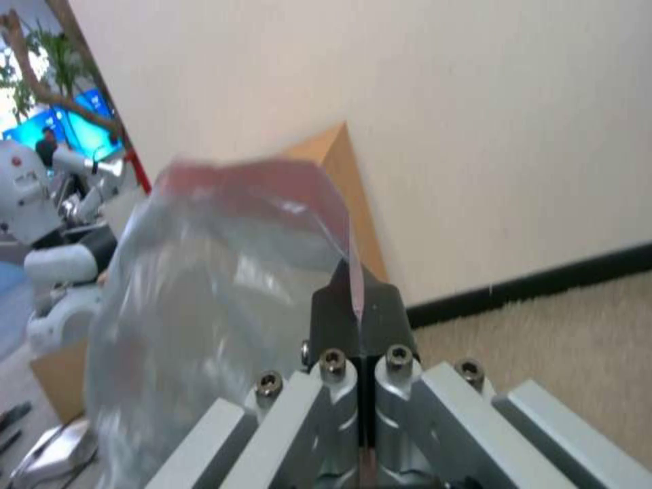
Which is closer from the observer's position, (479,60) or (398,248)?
(479,60)

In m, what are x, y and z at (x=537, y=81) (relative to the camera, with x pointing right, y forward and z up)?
(0.398, 0.624, 0.232)

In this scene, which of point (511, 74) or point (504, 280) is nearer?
point (511, 74)

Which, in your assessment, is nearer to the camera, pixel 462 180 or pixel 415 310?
pixel 462 180

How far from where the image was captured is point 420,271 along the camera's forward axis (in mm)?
806

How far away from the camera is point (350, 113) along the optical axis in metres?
0.71

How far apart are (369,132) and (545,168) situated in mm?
363

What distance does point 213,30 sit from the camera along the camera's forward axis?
0.70 m

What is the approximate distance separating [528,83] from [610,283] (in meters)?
0.39

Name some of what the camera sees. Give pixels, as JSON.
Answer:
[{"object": "thin red rim band", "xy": [358, 299]}]

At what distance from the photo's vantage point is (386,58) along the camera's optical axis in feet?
2.16

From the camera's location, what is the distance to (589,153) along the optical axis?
0.65 metres

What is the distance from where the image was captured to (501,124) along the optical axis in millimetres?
661

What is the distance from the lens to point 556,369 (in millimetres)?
636

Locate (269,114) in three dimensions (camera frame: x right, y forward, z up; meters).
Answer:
(-0.128, 0.741, 0.218)

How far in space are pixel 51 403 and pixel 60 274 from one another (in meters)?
0.47

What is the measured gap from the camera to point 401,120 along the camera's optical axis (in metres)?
0.69

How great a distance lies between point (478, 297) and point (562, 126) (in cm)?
32.5
